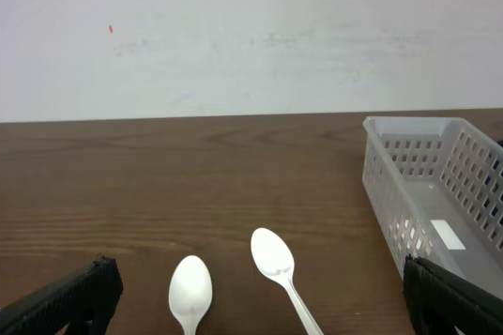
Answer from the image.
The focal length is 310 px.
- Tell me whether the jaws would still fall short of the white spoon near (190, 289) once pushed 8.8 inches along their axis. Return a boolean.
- False
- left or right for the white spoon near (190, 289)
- I'm going with left.
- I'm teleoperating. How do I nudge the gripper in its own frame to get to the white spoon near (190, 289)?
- Move the gripper 2.3 inches to the left, 5.7 inches down and 4.9 inches forward.
